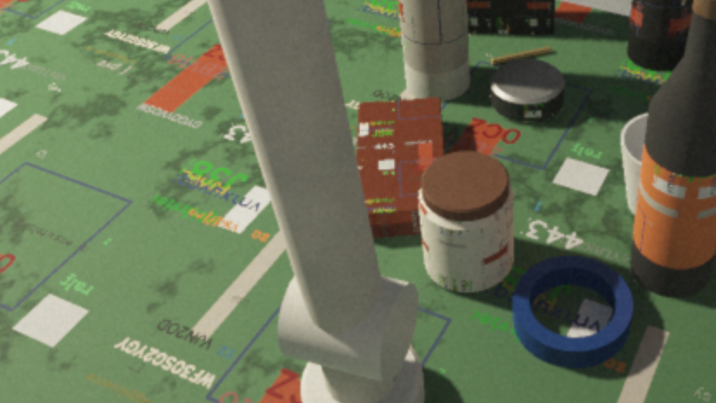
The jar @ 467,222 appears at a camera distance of 73.9 cm.
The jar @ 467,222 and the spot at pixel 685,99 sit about 21.1 cm from each other.
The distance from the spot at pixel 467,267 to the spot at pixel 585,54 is 40.4 cm.
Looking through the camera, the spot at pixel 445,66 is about 97.4 cm away.
